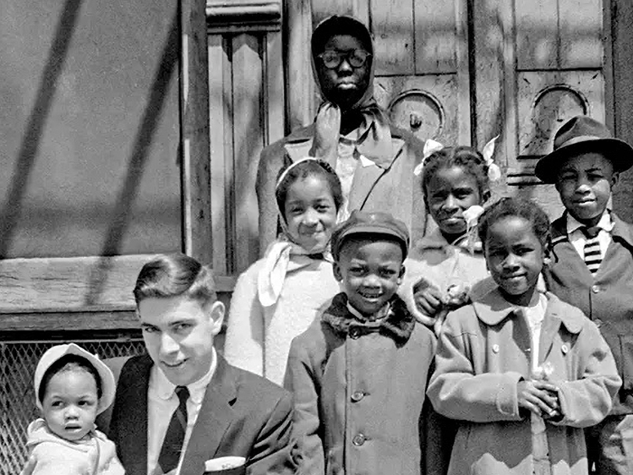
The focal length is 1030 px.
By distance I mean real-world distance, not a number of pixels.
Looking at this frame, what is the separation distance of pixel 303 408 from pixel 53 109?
252 cm

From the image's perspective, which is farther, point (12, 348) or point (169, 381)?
point (12, 348)

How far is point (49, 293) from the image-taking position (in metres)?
5.03

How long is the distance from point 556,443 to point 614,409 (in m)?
0.45

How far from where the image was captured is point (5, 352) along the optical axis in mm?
5024

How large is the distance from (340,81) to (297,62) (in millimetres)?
847

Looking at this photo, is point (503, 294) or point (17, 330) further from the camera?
point (17, 330)

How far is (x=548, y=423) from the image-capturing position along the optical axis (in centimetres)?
320

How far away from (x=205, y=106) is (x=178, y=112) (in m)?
0.17

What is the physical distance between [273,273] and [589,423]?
1.16m

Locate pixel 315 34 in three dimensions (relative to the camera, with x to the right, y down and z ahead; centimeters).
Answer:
(0, -77, 390)

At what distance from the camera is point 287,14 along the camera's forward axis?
4.73 metres

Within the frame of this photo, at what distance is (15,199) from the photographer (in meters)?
5.13

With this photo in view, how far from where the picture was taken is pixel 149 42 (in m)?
4.99

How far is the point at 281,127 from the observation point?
4642 millimetres

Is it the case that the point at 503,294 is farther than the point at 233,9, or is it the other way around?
the point at 233,9

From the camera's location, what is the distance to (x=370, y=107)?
13.1 feet

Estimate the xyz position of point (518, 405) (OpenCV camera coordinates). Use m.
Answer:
(0.61, 0.51, 3.09)

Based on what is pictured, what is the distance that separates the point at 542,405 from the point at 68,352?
1.46 m

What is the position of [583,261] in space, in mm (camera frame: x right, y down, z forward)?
(963, 87, 3690)

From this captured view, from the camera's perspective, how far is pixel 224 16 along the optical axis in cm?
464
